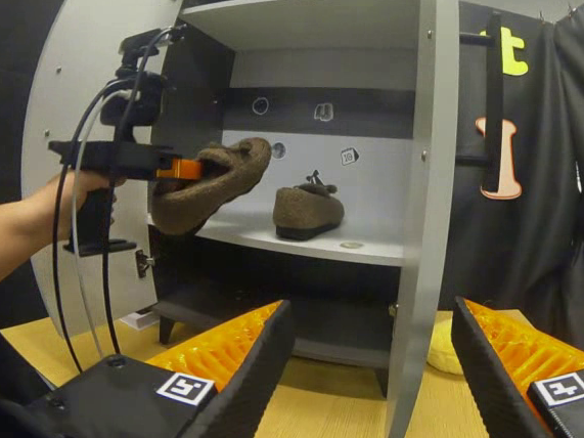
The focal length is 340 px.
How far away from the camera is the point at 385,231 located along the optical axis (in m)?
0.620

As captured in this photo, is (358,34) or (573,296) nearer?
(358,34)

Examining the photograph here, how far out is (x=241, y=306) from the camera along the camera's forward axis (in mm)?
632

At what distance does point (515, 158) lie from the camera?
96.4 cm

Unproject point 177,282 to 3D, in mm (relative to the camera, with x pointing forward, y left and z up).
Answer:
(681, 256, -163)

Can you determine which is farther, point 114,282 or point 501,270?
point 501,270

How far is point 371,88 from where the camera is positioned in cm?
66.7

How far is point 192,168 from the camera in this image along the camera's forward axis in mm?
439

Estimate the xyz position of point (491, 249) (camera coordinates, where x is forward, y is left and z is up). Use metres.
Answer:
(1.014, -0.700, -0.148)

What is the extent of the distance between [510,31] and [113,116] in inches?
57.75

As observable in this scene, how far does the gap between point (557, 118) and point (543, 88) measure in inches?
6.43

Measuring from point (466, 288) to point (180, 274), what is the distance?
0.965 m

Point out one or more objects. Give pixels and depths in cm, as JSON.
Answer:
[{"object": "shoe cabinet", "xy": [322, 13], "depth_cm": 49.3}]

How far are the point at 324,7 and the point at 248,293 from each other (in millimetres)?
656

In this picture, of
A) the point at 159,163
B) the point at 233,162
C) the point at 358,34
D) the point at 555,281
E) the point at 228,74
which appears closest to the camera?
the point at 159,163

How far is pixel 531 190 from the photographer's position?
949 millimetres

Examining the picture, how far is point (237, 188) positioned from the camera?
1.544ft

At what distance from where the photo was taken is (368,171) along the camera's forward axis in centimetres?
70.4
